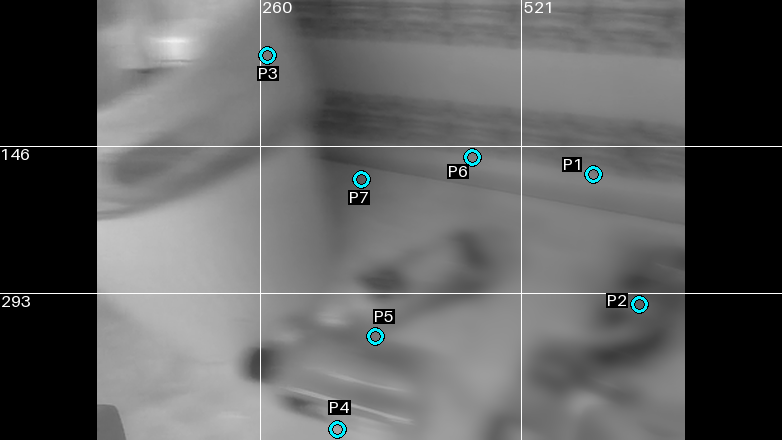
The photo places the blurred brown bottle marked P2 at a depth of 40.6 cm.
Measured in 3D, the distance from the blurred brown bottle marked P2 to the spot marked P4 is 26.7 cm.
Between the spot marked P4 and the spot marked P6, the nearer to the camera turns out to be the spot marked P4.
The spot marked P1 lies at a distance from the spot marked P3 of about 37.3 cm.
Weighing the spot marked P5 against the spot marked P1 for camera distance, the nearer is the spot marked P5.
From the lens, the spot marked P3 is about 31.1 cm away.
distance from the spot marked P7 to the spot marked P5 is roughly 23.5 cm
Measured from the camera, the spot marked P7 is 62.7 cm away.
